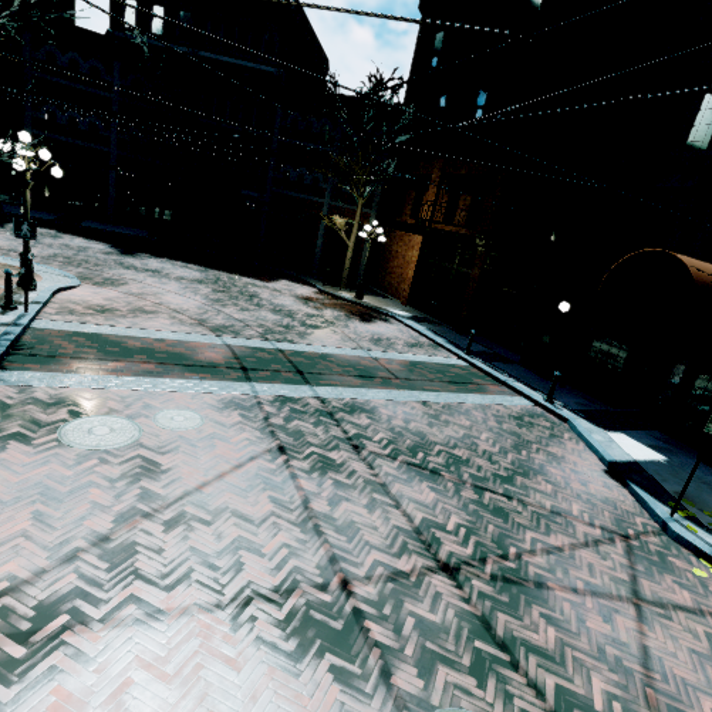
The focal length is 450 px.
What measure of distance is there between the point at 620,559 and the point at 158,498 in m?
6.24

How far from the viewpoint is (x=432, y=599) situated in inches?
187

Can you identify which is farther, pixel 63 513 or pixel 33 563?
pixel 63 513

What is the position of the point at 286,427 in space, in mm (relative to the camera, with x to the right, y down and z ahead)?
(-1205, 1271, 7961)

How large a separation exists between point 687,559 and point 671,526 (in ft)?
2.04

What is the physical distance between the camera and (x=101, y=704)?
3.22 metres

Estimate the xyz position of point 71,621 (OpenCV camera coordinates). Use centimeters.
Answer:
(-236, 222, 378)

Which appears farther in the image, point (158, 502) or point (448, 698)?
point (158, 502)

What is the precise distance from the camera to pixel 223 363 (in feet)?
33.9

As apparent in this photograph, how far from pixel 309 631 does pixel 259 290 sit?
16798mm

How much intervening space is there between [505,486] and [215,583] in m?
4.95

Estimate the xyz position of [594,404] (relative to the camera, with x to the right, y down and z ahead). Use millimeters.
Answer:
(7059, 1465, 13070)

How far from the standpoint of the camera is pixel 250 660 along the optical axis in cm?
373

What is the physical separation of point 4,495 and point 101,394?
2.86 metres

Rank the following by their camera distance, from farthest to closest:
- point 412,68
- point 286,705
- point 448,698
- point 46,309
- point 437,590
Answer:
1. point 412,68
2. point 46,309
3. point 437,590
4. point 448,698
5. point 286,705

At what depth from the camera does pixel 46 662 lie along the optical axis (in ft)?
11.2

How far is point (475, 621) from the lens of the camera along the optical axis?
15.0 ft

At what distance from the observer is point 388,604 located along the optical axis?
4572 mm

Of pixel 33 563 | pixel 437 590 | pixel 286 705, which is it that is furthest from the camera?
pixel 437 590

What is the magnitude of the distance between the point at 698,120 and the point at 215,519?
14928 millimetres

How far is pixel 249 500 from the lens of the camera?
578 cm

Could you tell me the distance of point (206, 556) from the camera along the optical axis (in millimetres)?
4748
